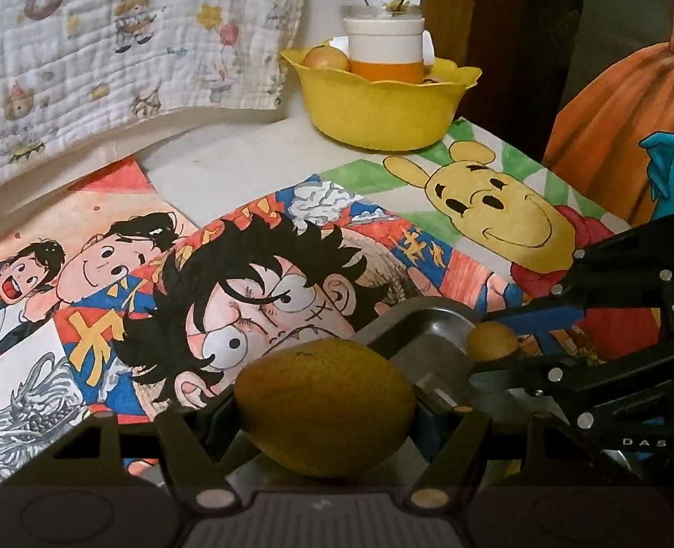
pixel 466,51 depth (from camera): 16 in
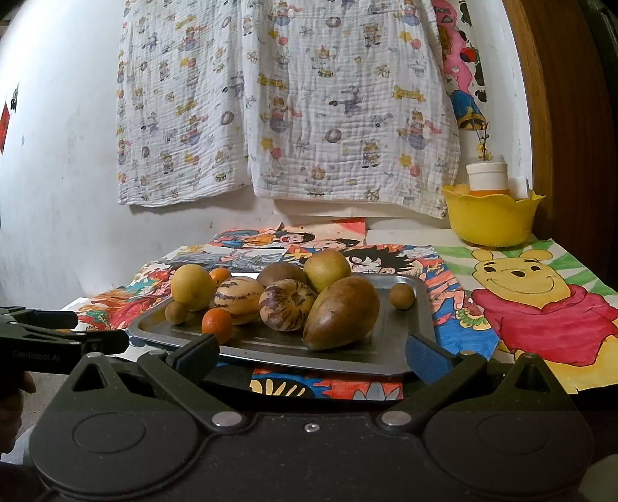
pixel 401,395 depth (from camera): 7 in
